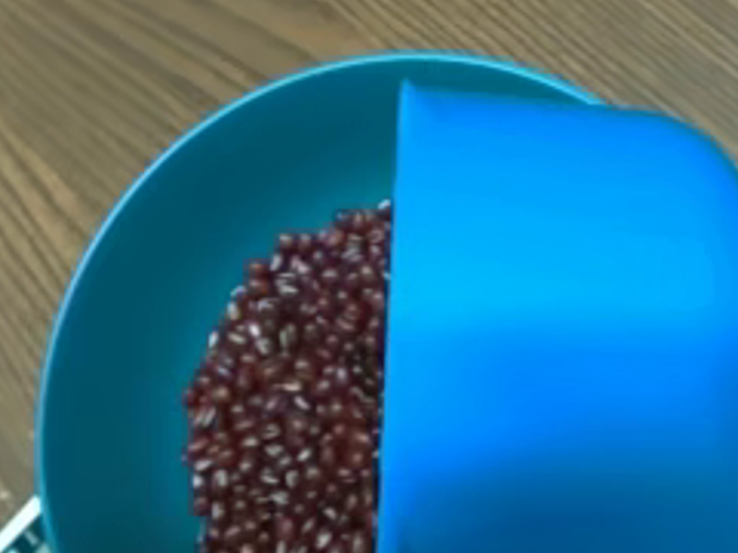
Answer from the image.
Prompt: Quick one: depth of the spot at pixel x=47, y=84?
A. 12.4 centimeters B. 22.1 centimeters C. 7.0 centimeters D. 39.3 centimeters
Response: D. 39.3 centimeters

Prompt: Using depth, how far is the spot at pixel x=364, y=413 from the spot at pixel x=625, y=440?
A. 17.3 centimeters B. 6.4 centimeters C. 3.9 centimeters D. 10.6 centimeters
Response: A. 17.3 centimeters

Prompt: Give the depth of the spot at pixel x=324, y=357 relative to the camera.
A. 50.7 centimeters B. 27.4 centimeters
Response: B. 27.4 centimeters

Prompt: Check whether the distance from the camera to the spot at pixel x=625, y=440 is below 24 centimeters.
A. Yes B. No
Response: A. Yes

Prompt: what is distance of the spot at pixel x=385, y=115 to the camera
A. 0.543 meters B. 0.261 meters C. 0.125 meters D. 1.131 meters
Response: B. 0.261 meters

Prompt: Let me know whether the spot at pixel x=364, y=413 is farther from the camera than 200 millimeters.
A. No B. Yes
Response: B. Yes

